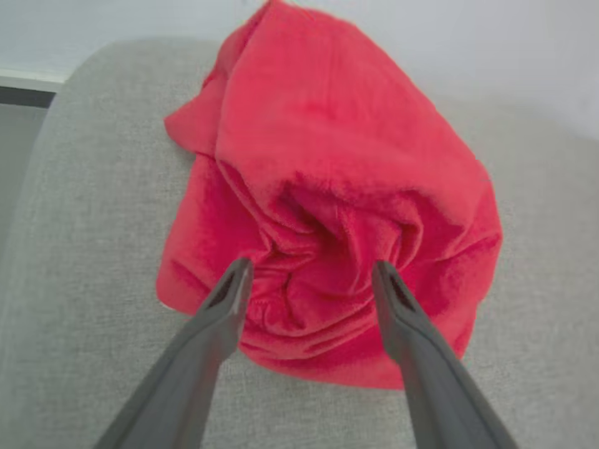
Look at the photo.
How far would I have to move to get from the surface at (x=274, y=419) to the surface at (x=198, y=26) in a straight line? -> 44.4 cm
how far between the surface at (x=183, y=27) and the surface at (x=504, y=302) -> 45.8 cm
Give me the direct distance from the surface at (x=543, y=264) to the surface at (x=495, y=344). -> 7.0 cm
How far off is the surface at (x=495, y=344) from whoever took this picture? -> 14.9 cm
How far is the surface at (x=183, y=27) from where the picture was taken? -> 40.0 cm
i need the depth for the surface at (x=198, y=26) -> 39.7 cm
Work out how far the surface at (x=274, y=419) is from the camera's viewpoint. -> 12.5 cm
Is the surface at (x=541, y=380) more in the foreground than the surface at (x=543, y=264)? True or false? -> true
